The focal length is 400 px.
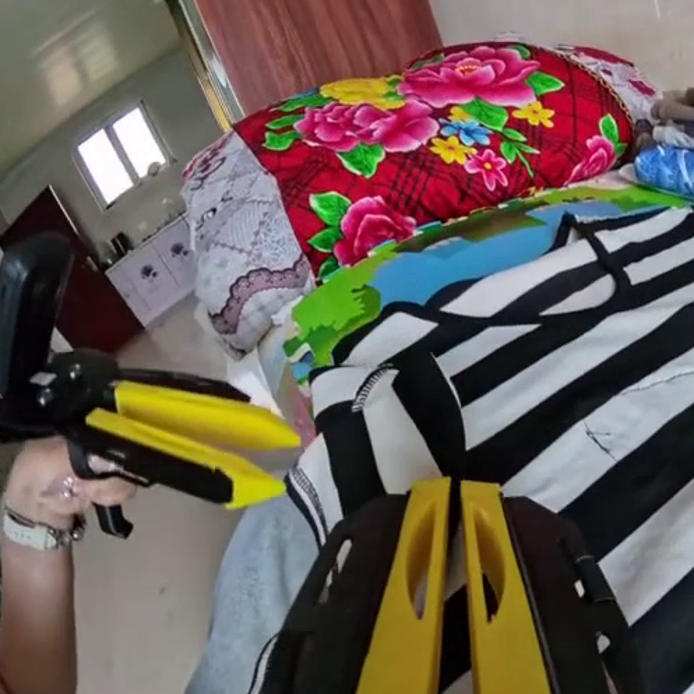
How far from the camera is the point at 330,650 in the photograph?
58mm

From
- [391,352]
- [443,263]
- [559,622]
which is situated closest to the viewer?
[559,622]

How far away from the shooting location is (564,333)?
301 mm

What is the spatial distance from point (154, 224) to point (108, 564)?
366.9cm

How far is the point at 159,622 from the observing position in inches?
45.02

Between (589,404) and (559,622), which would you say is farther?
(589,404)

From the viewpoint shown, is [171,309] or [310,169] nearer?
[310,169]

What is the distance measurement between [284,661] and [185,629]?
1.43m

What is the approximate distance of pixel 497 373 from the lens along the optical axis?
294 mm

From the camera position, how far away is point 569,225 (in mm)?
495

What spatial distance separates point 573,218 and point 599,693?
56.3 centimetres

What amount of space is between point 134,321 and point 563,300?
486.5cm

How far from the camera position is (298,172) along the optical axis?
2.308 ft

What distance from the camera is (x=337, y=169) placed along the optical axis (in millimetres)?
681

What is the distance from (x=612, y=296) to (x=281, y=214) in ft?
1.66

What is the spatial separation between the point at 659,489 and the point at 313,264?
1.925ft

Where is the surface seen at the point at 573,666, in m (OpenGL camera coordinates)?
(0.037, -0.052, -0.043)

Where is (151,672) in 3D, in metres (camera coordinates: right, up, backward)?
(-0.769, -0.998, -0.992)

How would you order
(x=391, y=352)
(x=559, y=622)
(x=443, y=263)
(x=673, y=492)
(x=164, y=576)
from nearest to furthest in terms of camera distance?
(x=559, y=622) → (x=673, y=492) → (x=391, y=352) → (x=443, y=263) → (x=164, y=576)

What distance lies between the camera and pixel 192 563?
1.29 metres

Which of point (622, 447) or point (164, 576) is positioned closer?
point (622, 447)

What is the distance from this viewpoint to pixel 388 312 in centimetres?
43.1

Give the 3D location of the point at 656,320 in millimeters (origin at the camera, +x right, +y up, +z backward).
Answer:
(251, 42, -270)
